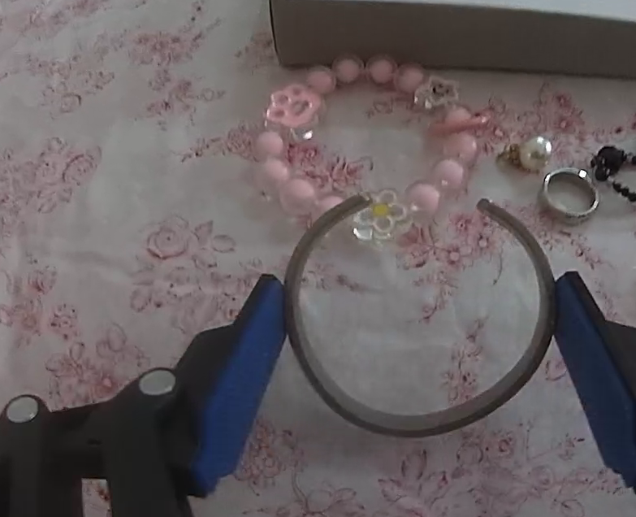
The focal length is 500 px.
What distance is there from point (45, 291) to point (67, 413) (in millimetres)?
97

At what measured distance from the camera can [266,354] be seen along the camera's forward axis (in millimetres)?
101

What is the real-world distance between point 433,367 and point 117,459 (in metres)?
0.096

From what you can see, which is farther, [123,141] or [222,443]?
[123,141]

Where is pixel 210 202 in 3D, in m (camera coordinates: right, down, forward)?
(-0.038, -0.019, 0.172)

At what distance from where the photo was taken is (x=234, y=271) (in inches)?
6.24

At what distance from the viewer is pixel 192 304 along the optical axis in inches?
6.08

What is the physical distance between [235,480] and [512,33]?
7.32 inches

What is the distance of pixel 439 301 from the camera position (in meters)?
0.148

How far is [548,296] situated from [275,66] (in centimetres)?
15.1

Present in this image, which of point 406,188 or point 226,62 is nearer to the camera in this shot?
point 406,188

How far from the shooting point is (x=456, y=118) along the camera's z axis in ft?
0.577

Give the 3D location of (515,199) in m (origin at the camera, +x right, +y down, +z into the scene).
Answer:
(0.068, -0.019, 0.163)

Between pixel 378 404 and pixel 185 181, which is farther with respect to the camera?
pixel 185 181

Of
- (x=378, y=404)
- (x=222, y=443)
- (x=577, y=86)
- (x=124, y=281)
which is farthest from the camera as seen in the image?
(x=577, y=86)

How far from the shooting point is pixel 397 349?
142 mm

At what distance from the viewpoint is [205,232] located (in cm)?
16.6

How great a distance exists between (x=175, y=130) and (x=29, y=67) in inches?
4.60

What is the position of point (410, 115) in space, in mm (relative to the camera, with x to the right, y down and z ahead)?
(36, -56, 186)

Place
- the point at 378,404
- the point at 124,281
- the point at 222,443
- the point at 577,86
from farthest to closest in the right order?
1. the point at 577,86
2. the point at 124,281
3. the point at 378,404
4. the point at 222,443

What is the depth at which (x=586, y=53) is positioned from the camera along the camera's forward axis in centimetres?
17.6

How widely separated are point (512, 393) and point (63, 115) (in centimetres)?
20.8

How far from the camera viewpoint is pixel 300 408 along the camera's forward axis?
5.36 inches
